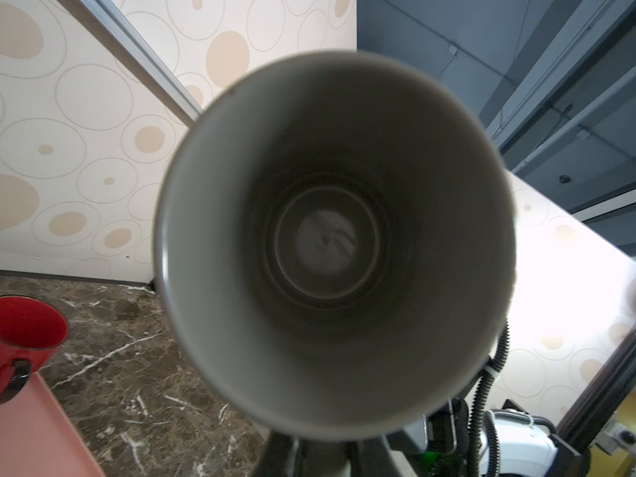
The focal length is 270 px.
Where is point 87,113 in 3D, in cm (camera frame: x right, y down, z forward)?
(-37.9, -19.2, 44.7)

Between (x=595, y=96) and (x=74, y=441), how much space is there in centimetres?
350.8

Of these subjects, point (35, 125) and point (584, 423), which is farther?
point (584, 423)

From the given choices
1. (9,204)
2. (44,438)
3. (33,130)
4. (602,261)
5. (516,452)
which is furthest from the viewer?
(602,261)

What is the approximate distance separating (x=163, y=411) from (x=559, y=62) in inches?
111.05

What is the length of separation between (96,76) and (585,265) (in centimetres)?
111.0

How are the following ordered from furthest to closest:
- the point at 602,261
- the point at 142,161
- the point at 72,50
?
the point at 602,261 > the point at 142,161 > the point at 72,50

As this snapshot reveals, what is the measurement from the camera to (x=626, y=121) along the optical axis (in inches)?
83.95

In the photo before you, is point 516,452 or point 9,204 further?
point 9,204

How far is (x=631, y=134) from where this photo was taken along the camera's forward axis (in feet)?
7.132

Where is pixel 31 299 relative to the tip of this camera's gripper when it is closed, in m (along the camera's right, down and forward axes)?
(-0.384, 0.025, 0.270)

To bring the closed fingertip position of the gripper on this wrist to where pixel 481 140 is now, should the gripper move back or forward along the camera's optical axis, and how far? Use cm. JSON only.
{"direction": "back", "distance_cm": 3.9}

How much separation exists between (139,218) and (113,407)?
15.27 inches

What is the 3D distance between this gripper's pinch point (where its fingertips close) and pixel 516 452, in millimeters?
368

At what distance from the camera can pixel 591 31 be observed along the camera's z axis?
1615mm

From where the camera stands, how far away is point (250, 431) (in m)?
0.623

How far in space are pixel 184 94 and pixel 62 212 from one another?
1.031ft

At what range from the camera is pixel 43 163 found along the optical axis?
448 mm

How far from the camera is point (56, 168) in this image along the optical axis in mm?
465

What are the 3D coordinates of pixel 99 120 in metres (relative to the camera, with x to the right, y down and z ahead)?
(-0.374, -0.189, 0.465)

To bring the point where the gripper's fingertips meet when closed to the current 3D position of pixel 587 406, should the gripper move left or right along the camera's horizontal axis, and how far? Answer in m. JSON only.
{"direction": "right", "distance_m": 0.622}

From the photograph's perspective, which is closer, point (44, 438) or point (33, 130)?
point (44, 438)

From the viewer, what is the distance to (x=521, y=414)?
1.155ft

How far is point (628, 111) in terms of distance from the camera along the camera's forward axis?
6.790ft

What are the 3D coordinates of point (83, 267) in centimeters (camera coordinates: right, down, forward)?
(-53.7, 6.2, 62.1)

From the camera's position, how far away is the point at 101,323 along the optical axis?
54.2 cm

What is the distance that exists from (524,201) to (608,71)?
2.405 m
